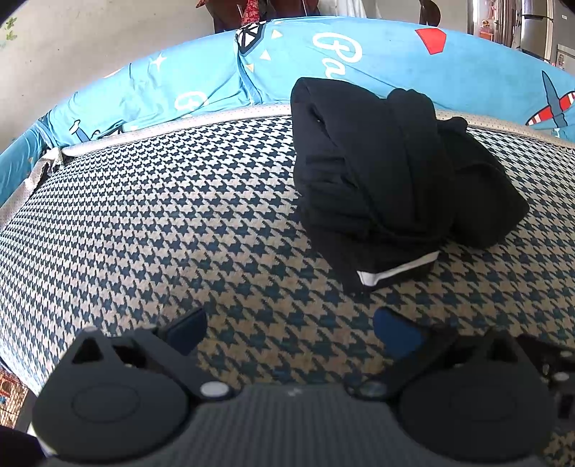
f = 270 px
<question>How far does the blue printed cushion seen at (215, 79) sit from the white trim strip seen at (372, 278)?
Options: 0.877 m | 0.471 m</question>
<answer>0.471 m</answer>
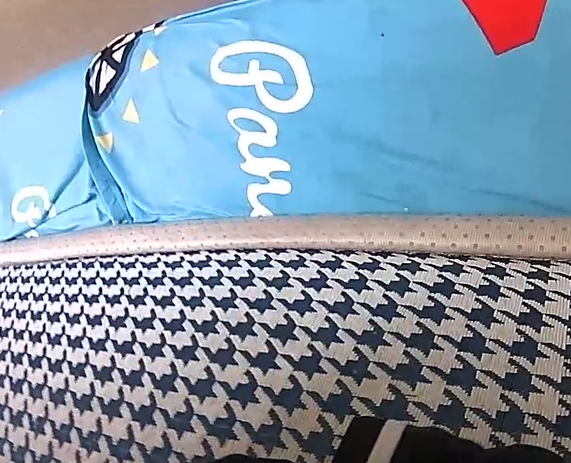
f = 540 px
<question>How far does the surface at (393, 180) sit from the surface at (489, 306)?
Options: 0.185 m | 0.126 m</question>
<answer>0.126 m</answer>
